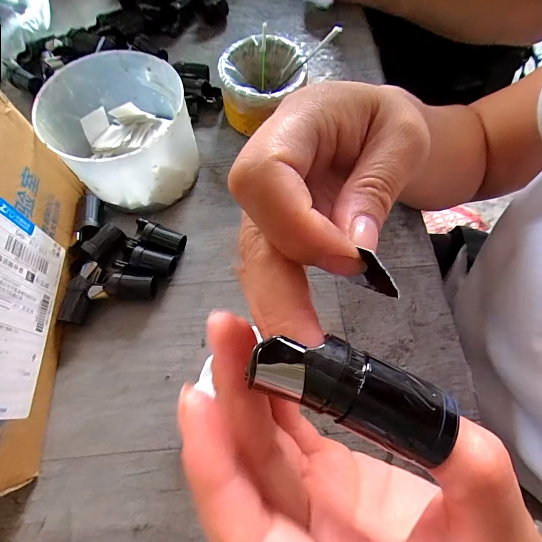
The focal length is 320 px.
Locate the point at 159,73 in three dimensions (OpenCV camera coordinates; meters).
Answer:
(-0.098, -0.175, 0.280)

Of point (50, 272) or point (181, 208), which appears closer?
point (50, 272)

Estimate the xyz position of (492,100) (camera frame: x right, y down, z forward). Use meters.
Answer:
(0.194, -0.150, 0.278)

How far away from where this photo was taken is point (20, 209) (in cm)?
21.9

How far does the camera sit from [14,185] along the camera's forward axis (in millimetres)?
218

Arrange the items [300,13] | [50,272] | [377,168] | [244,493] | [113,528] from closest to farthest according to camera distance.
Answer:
[244,493], [377,168], [113,528], [50,272], [300,13]

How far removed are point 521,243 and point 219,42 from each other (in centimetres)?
40.0

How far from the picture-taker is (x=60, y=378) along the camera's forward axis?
9.81 inches

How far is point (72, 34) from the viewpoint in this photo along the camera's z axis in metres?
0.33

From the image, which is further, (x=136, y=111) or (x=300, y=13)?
(x=300, y=13)

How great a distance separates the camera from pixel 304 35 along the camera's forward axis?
38.7 centimetres

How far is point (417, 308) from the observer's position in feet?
0.89

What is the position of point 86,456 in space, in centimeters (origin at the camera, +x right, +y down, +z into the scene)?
(-13.3, 13.4, 22.9)

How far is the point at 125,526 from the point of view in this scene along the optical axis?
8.49 inches

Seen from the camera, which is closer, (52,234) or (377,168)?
(377,168)

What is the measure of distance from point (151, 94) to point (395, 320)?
307 millimetres

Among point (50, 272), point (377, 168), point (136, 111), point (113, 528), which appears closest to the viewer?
point (377, 168)

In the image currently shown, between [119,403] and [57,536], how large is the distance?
8.6 cm

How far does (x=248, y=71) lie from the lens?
33.1 centimetres

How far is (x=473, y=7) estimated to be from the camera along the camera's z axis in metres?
0.43

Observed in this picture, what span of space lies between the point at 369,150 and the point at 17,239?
0.23 metres

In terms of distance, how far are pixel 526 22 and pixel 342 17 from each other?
24.2 cm

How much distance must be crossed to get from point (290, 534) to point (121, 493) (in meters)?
0.19
